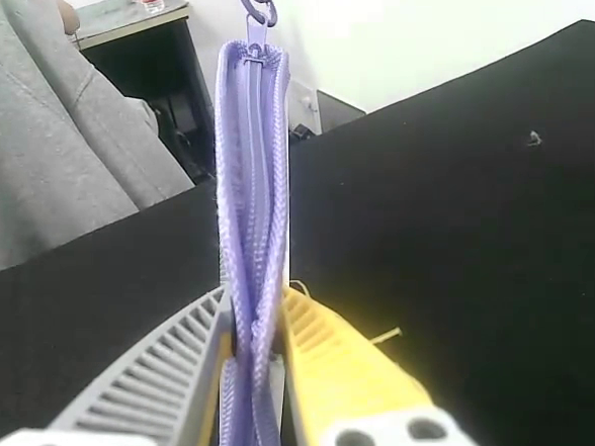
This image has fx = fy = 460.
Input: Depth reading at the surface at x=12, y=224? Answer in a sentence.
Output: As far as I can tell, the surface at x=12, y=224 is 529 millimetres from the camera.
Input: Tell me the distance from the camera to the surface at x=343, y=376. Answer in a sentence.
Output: The distance between the lens and the surface at x=343, y=376 is 94 millimetres.
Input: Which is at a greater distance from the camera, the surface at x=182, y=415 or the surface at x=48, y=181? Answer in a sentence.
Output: Between the surface at x=48, y=181 and the surface at x=182, y=415, the one that lies farther from the camera is the surface at x=48, y=181.
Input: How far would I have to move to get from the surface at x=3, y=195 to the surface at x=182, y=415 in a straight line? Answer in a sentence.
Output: The 3D distance between the surface at x=3, y=195 and the surface at x=182, y=415 comes to 534 millimetres.
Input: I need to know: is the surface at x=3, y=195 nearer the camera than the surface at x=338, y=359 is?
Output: No.
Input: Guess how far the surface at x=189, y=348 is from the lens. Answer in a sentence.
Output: The surface at x=189, y=348 has a depth from the camera of 103 millimetres.
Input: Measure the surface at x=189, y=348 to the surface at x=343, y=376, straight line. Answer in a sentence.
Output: Measured point to point, the surface at x=189, y=348 and the surface at x=343, y=376 are 35 millimetres apart.
